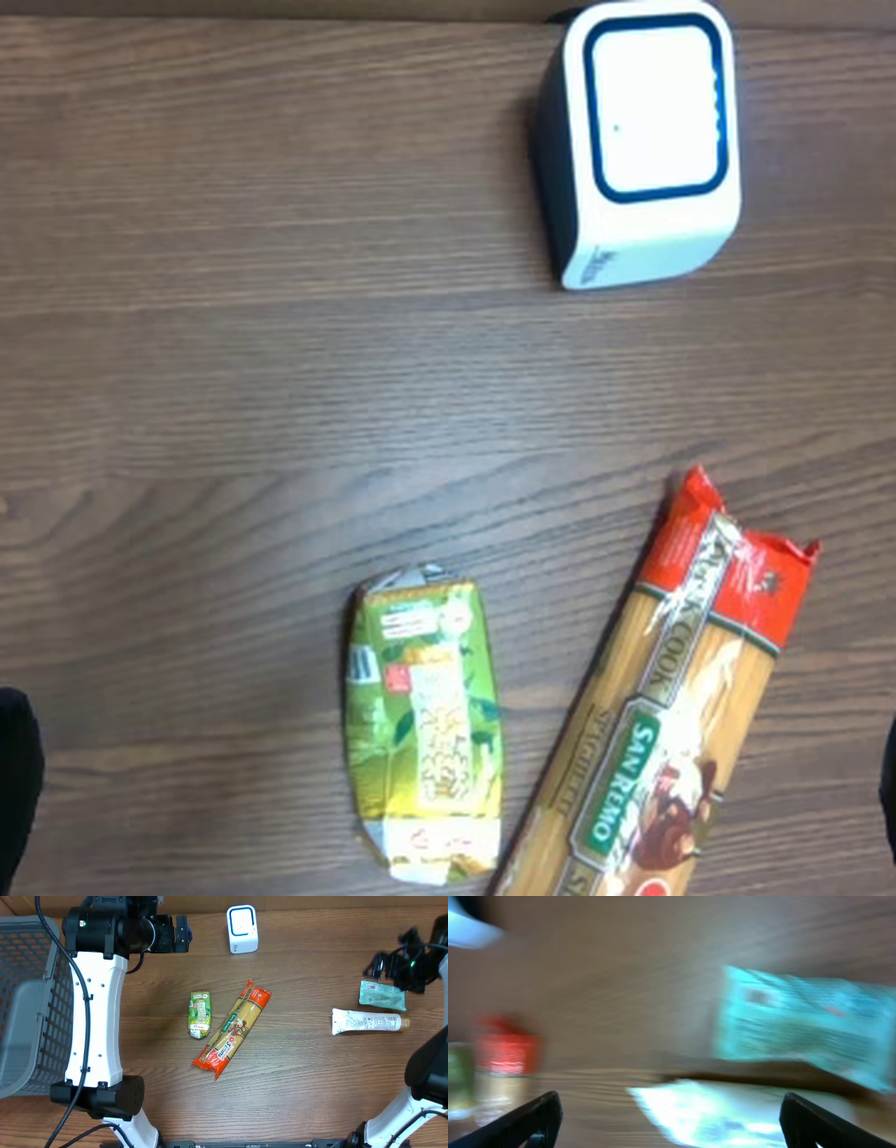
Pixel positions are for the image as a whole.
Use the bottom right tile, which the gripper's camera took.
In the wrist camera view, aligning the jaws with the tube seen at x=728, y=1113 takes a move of 5.7 centimeters right and 10.3 centimeters down.
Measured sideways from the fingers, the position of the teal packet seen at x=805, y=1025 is 12.3 centimeters right.
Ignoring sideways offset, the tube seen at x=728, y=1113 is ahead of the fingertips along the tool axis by 9.3 centimeters.
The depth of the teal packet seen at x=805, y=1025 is 20.7 centimeters.
